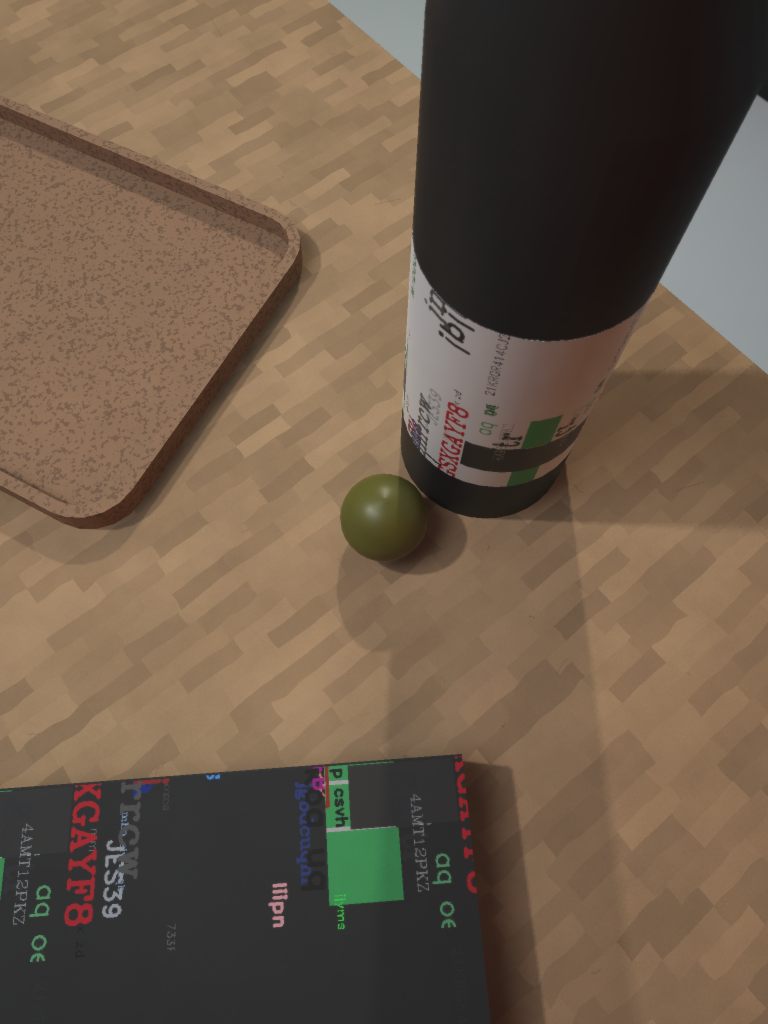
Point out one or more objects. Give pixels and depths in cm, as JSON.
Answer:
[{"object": "ball", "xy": [384, 517], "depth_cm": 34.1}]

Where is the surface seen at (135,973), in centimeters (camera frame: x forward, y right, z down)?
(27.8, -9.3, 17.2)

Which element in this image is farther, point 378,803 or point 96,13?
point 96,13

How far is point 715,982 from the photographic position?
1.009ft

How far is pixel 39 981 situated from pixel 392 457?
10.71 inches

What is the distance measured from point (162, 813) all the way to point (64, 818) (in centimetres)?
3.9

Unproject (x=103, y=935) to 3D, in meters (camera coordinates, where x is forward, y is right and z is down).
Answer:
(0.282, -0.106, 0.161)

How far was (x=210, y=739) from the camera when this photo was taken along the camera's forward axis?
0.343 meters

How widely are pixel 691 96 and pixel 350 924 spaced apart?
28.9cm

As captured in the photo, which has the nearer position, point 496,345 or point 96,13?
point 496,345

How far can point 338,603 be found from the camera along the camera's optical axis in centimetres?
36.8

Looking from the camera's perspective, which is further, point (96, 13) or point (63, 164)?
point (96, 13)

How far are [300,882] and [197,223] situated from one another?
0.370 meters

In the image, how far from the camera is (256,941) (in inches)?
11.09

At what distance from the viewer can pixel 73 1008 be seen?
0.896ft

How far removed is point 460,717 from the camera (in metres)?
0.348

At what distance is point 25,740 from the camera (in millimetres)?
342

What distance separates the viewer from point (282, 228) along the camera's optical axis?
1.444 feet
